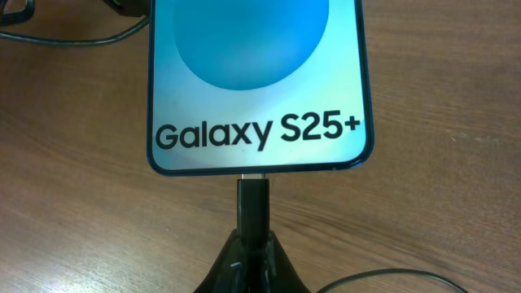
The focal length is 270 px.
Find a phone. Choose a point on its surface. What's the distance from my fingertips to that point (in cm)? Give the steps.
Where the fingertips would meet: pixel (257, 242), depth ≈ 9.5 cm
Phone: pixel (259, 98), depth ≈ 8.9 cm
Ahead = object depth - fingertip depth = 8.9 - 9.5 = -0.6 cm
Right of the fingertips ≈ 0.1 cm
Down from the fingertips ≈ -5.1 cm
Distance = √(ahead² + right² + down²) = √((-0.6)² + 0.1² + (-5.1)²) = 5.1 cm
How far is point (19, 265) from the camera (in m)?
0.39
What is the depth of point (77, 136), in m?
0.45
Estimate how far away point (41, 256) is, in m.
0.39
